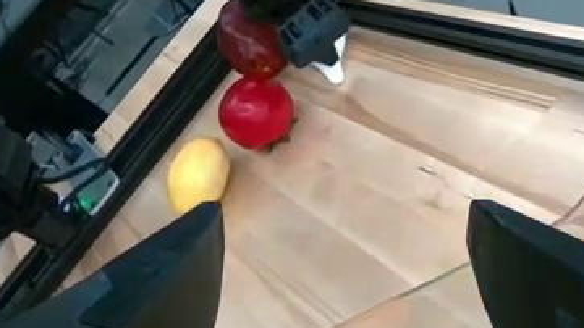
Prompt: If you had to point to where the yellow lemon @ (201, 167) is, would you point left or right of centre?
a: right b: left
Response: b

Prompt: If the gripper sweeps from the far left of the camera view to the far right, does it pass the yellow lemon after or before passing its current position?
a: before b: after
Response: a

